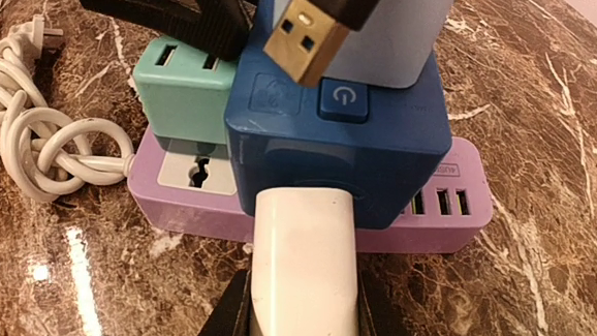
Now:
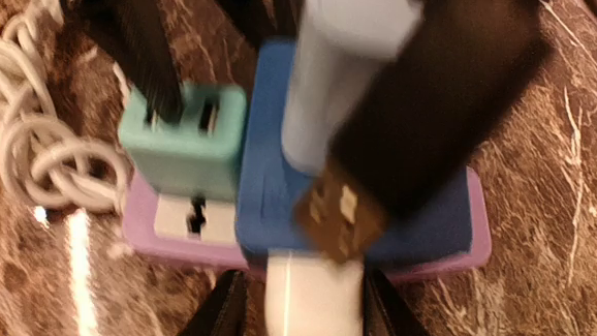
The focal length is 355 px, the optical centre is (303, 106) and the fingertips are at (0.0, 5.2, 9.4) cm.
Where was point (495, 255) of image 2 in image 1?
[520, 199]
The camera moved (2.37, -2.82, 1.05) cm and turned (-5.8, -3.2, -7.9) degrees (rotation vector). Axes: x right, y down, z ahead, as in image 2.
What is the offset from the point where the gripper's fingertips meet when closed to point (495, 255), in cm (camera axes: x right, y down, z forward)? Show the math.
Match in image 1: (520, 199)
Lens distortion: too large to triangulate
Estimated depth ~ 16.2 cm
Right of the camera ~ 10.5 cm
Down from the camera ~ 8.1 cm
From the fingertips = (right, down, depth) - fingertips = (10.5, 8.1, 16.2) - (0.0, 5.2, 9.4) = (10.5, 2.9, 6.8) cm
Between the fingers? no
